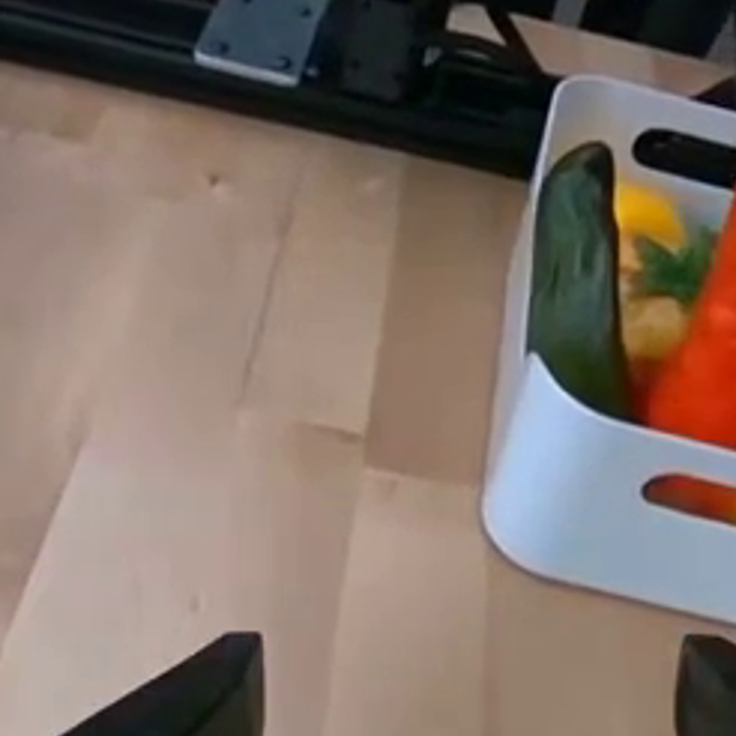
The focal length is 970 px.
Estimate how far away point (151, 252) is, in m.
0.388
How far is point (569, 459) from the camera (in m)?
0.276
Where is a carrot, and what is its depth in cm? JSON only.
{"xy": [725, 381], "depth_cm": 27.1}
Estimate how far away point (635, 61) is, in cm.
57.3
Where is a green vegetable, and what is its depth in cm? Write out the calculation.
Position in the image: (572, 294)
Endpoints: (535, 286), (615, 280)
Span in pixels = √((615 − 535)² + (286 − 280)²) = 80 px
Real span ≈ 2.5 cm
Distance = focal length × real span ÷ span in pixels = 970 × 2.5 ÷ 80 = 30.3 cm
